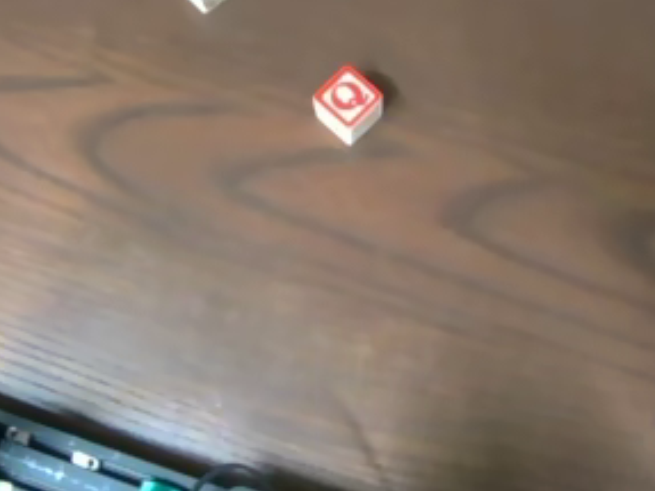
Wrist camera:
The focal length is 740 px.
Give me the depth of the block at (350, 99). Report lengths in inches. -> Maybe 17.0 inches.
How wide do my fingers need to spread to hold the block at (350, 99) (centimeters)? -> About 3.6 centimeters across.
